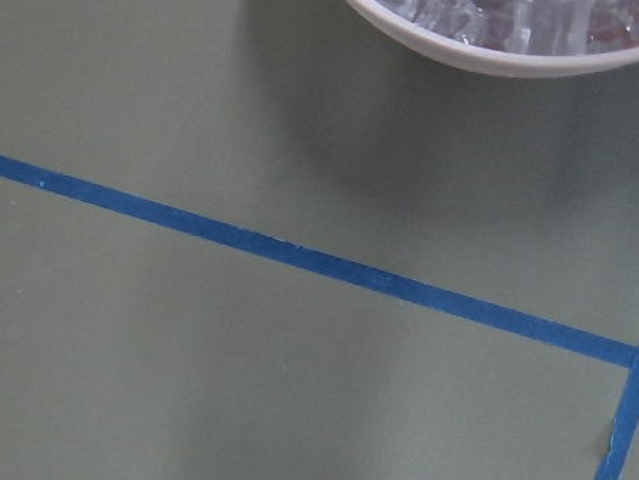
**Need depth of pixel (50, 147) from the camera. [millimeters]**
327

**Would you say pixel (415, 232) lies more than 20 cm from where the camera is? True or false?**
true

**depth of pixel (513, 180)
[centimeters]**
31

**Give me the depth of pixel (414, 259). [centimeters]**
31

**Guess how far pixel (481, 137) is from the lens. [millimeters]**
308

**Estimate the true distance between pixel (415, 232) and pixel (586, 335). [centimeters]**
9

